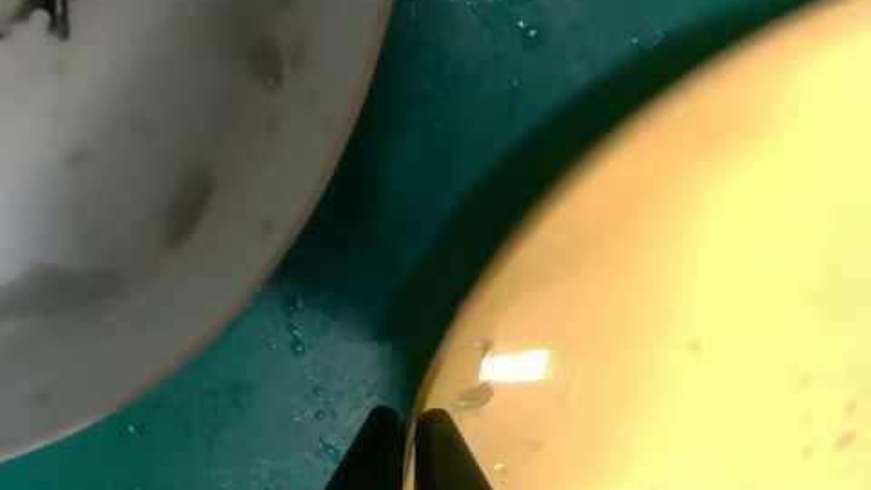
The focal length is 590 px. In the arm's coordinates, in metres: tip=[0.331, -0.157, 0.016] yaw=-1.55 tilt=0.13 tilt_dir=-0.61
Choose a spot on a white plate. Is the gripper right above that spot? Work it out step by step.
White plate: at (86, 173)
Going straight down, the gripper lands at: (397, 370)
Offset right in the picture ≈ -0.049 m
Offset up in the picture ≈ 0.041 m
Picture right, in the arm's axes = (cos(yaw), sin(yaw)) = (cos(-1.55), sin(-1.55)) = (0.021, -1.000)
Picture up, in the arm's axes = (-sin(yaw), cos(yaw)) = (1.000, 0.021)
Move = offset right × picture right + offset up × picture up = -0.049 × (0.021, -1.000) + 0.041 × (1.000, 0.021) = (0.040, 0.050) m
Target = tip + move = (0.331, -0.157) + (0.040, 0.050) = (0.371, -0.107) m
Length of the move = √(0.040² + 0.050²) = 0.064 m
Lined up (within 0.02 m)? 0.064 ≥ 0.02, so no
